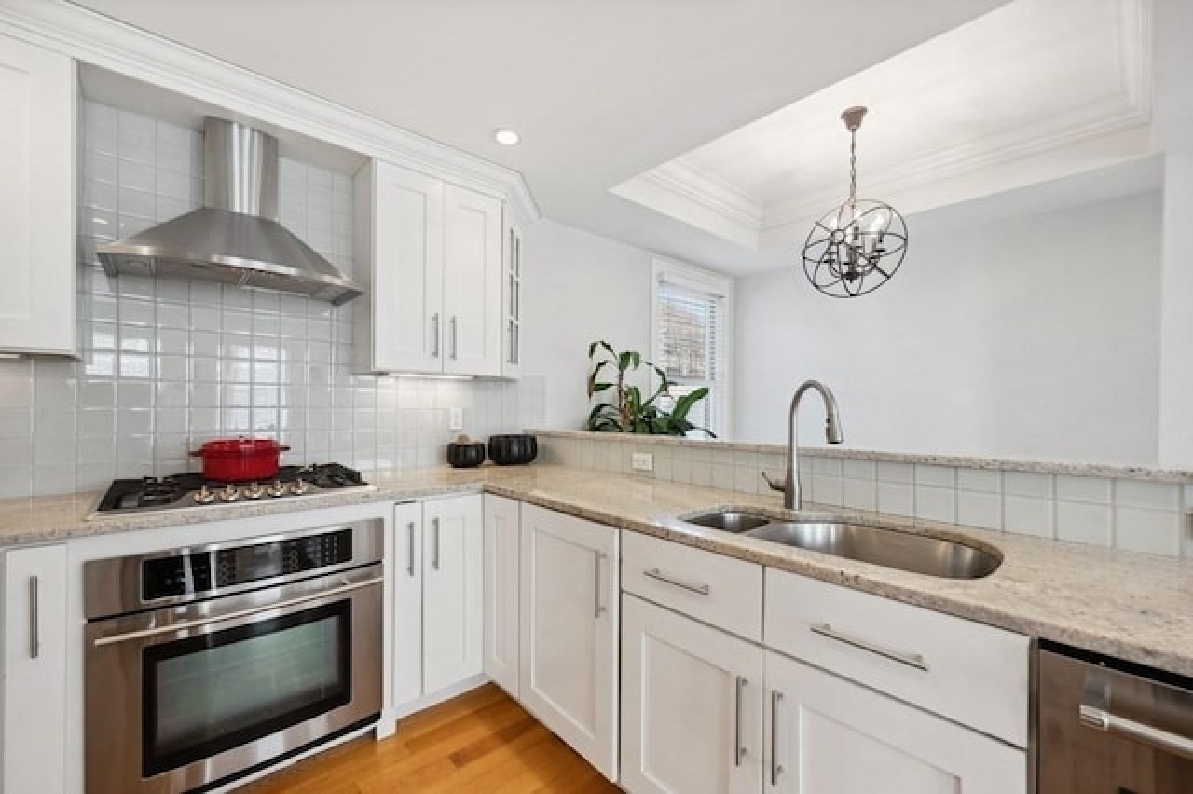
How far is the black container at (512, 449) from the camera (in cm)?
255.5
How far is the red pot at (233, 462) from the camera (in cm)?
169.9
